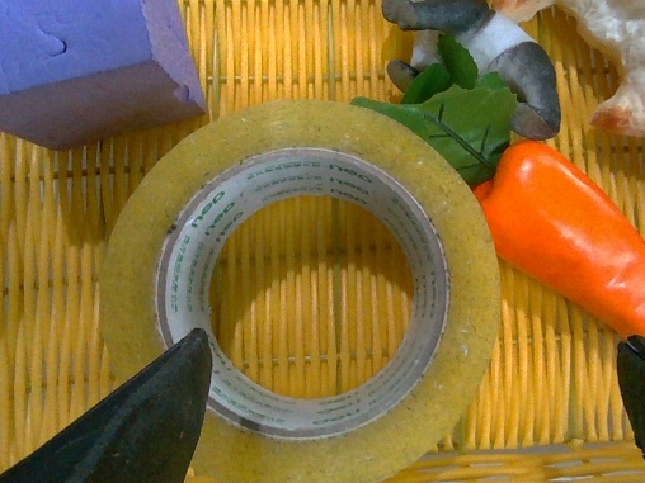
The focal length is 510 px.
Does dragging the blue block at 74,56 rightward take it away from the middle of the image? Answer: No.
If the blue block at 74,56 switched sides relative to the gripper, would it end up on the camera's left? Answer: No.
